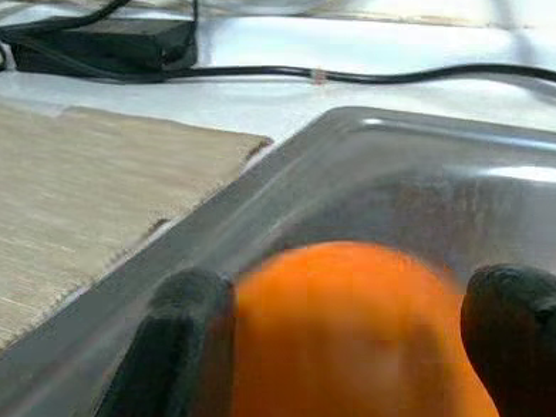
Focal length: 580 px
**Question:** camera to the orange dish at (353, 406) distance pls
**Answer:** It's roughly 10.2 cm from the lens.

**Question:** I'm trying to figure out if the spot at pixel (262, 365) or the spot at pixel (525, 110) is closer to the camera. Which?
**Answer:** The spot at pixel (262, 365) is closer.

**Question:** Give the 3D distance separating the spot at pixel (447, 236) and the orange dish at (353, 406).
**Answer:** approx 17.3 cm

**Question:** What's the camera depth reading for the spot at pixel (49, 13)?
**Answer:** About 48.3 cm.

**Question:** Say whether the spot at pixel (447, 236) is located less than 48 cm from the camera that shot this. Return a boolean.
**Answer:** True

